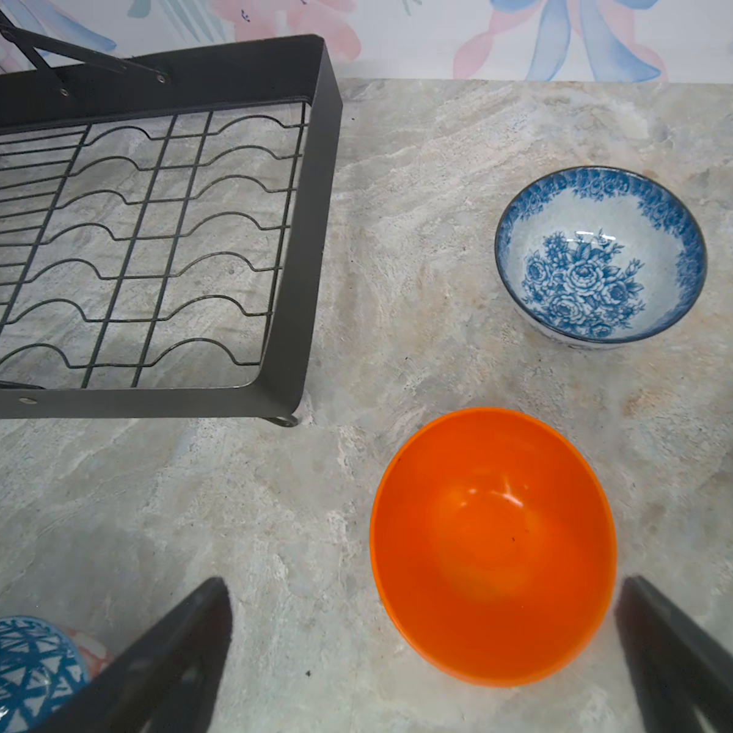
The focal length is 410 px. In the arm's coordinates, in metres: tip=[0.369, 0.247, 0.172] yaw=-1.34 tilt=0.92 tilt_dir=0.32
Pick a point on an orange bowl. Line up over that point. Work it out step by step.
Orange bowl: pixel (492, 546)
Where the gripper would land: (452, 587)
Offset right in the picture ≈ 0.023 m
Offset up in the picture ≈ 0.018 m
Picture right, in the arm's axes = (cos(yaw), sin(yaw)) = (cos(-1.34), sin(-1.34)) = (0.229, -0.973)
Picture up, in the arm's axes = (-sin(yaw), cos(yaw)) = (0.973, 0.229)
Move = offset right × picture right + offset up × picture up = 0.023 × (0.229, -0.973) + 0.018 × (0.973, 0.229) = (0.023, -0.018) m
Target = tip + move = (0.369, 0.247) + (0.023, -0.018) = (0.392, 0.229) m
Distance to move = √(0.023² + (-0.018)²) = 0.029 m
Lined up already (within 0.02 m)? 0.029 ≥ 0.02, so no
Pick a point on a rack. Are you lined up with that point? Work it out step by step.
Rack: pixel (322, 223)
Where the gripper would land: (452, 587)
Offset right in the picture ≈ -0.087 m
Offset up in the picture ≈ 0.226 m
Picture right, in the arm's axes = (cos(yaw), sin(yaw)) = (cos(-1.34), sin(-1.34)) = (0.229, -0.973)
Picture up, in the arm's axes = (-sin(yaw), cos(yaw)) = (0.973, 0.229)
Move = offset right × picture right + offset up × picture up = -0.087 × (0.229, -0.973) + 0.226 × (0.973, 0.229) = (0.200, 0.136) m
Target = tip + move = (0.369, 0.247) + (0.200, 0.136) = (0.569, 0.383) m
Distance to move = √(0.200² + 0.136²) = 0.242 m
Lined up (within 0.02 m)? 0.242 ≥ 0.02, so no
